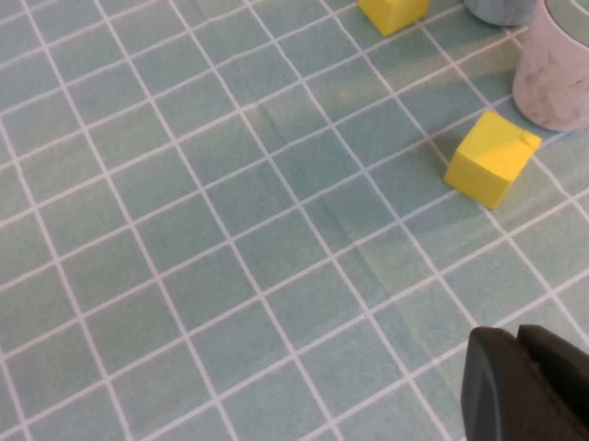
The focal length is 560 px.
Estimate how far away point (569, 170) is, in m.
0.349
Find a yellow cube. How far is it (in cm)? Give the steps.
Location: (490, 159)
Edges: (466, 194), (513, 124)
Apparent size = √((513 − 466)² + (194 − 124)²) = 84 px
Real size ≈ 4.7 cm
Distance from the camera = focal length × real size / apparent size = 560 × 4.7 / 84 = 31.3 cm
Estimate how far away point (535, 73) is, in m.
0.324
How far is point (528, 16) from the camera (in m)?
0.386
